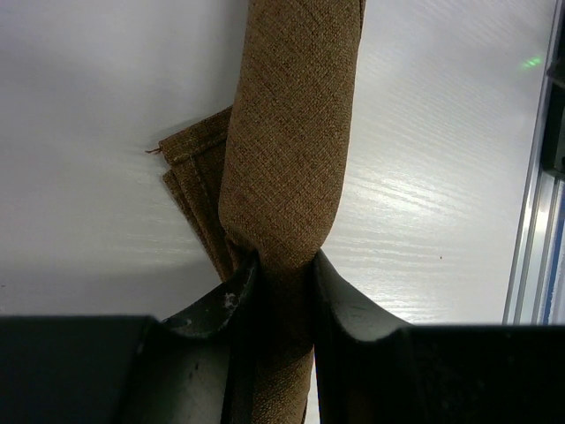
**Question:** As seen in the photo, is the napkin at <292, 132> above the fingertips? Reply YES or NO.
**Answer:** YES.

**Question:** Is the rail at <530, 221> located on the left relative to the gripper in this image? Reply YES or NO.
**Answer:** NO

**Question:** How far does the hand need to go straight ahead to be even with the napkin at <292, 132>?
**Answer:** Close to 1.7 cm.

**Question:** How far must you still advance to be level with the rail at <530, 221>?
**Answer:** 9.2 cm in the pointing direction.

